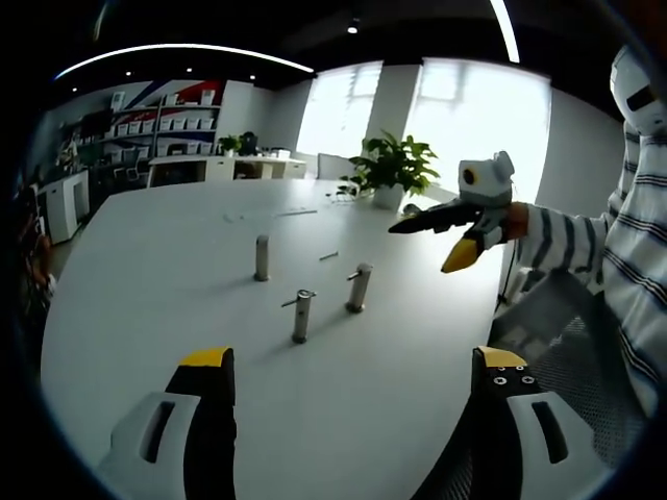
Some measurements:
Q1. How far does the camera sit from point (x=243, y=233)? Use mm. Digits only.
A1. 433

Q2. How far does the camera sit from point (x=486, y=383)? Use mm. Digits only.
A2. 67

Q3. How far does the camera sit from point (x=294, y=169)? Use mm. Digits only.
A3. 3124

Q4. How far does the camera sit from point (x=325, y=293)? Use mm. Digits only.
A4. 318

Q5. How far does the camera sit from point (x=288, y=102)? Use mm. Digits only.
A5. 4002

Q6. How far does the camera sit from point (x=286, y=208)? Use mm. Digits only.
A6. 655

